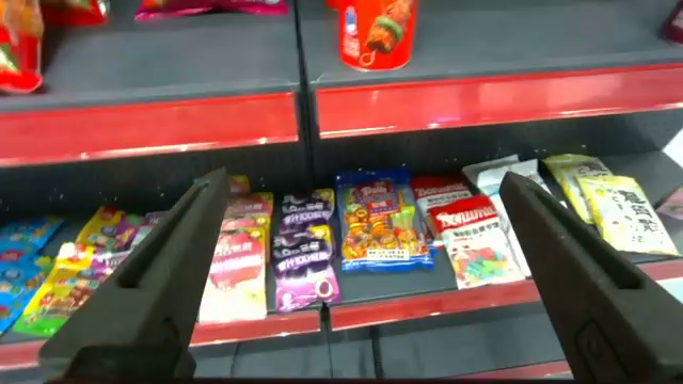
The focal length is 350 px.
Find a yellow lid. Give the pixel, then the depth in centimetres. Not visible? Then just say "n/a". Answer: n/a
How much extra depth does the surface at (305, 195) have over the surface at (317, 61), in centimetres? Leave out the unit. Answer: 41.3
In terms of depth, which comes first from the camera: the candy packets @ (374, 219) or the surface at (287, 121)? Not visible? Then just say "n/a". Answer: surface at (287, 121)
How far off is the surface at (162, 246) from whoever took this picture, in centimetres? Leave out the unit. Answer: 9.0
